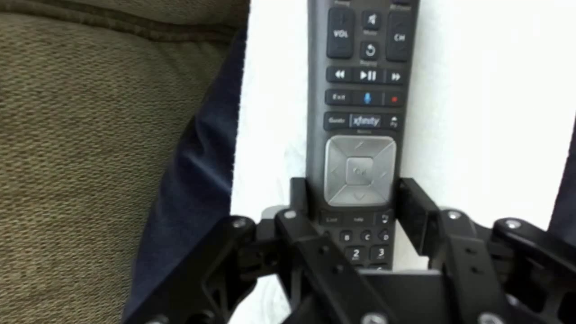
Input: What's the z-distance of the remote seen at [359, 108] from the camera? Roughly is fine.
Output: roughly 6 inches
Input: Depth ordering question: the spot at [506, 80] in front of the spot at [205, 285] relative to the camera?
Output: no
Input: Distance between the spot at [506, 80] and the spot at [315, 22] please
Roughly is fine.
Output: roughly 4 inches
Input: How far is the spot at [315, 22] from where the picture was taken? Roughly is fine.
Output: roughly 5 inches
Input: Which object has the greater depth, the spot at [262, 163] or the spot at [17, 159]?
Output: the spot at [17, 159]
